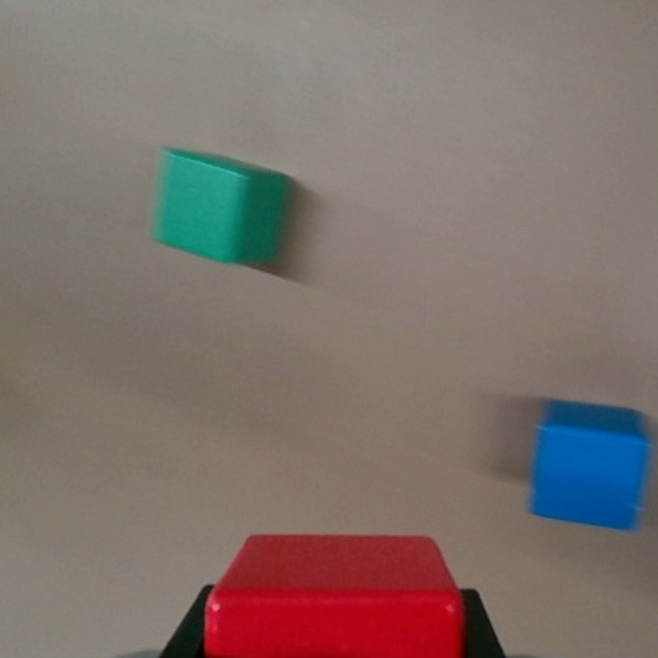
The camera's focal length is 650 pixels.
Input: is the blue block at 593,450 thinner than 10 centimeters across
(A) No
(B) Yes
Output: B
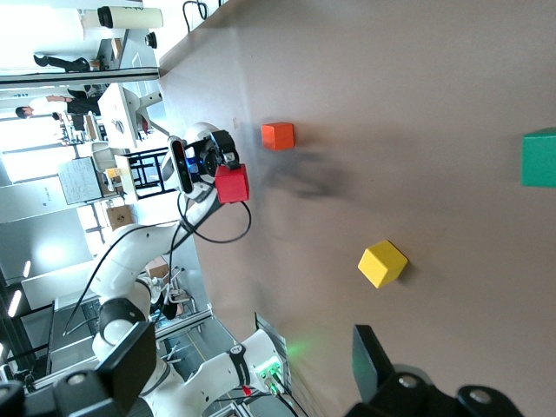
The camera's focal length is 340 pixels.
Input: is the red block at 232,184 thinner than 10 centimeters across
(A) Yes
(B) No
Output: A
